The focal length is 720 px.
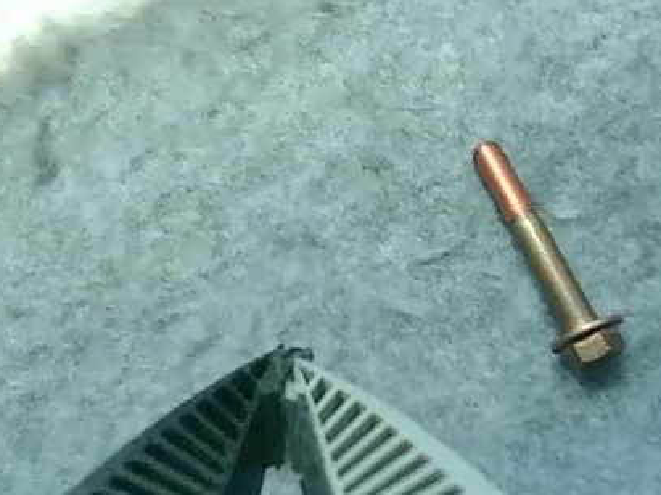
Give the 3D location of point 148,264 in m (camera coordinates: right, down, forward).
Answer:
(-0.063, 0.006, 0.250)

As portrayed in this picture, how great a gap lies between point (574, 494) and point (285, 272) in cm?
10.8

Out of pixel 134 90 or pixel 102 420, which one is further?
pixel 134 90

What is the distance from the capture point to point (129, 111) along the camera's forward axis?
270 millimetres

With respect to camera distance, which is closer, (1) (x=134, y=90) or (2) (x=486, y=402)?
(2) (x=486, y=402)

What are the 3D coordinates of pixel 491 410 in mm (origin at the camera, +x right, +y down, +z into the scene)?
(47, 47, 210)

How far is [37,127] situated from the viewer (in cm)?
27.9

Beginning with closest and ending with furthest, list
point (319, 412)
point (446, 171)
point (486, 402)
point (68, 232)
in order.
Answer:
1. point (319, 412)
2. point (486, 402)
3. point (446, 171)
4. point (68, 232)

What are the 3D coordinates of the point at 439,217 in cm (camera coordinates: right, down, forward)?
(3.5, -0.9, 22.9)

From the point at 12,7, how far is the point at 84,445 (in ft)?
0.603

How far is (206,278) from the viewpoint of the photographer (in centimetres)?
24.4

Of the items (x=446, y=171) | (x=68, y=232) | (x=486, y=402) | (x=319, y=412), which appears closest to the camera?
(x=319, y=412)

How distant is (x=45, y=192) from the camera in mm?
270

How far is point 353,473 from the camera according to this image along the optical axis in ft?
0.322

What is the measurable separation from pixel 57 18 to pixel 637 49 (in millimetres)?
218

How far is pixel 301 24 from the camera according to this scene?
26.2 cm

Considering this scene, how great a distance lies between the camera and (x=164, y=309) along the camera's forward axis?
244 mm

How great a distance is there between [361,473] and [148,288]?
16.5 centimetres

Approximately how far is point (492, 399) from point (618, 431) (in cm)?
3.4

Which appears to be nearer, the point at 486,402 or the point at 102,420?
the point at 486,402

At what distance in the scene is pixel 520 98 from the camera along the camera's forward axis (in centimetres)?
23.3

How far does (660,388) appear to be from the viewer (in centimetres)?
20.1

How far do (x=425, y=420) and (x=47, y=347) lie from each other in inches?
5.23
